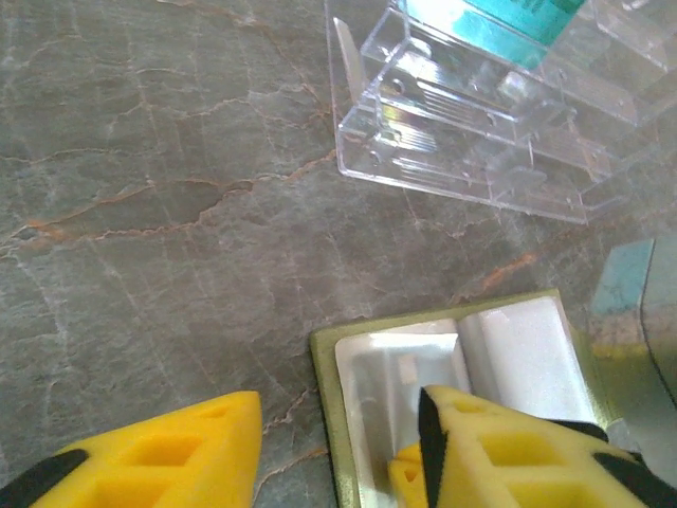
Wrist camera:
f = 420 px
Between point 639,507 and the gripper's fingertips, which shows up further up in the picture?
the gripper's fingertips
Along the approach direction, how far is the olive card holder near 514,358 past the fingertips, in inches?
3.6
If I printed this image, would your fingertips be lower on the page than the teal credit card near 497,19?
yes
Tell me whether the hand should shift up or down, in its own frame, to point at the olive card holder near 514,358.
down
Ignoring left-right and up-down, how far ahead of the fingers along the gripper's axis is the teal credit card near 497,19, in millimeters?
137
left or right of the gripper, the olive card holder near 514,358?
right
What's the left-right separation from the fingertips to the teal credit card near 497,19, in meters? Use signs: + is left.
-0.068
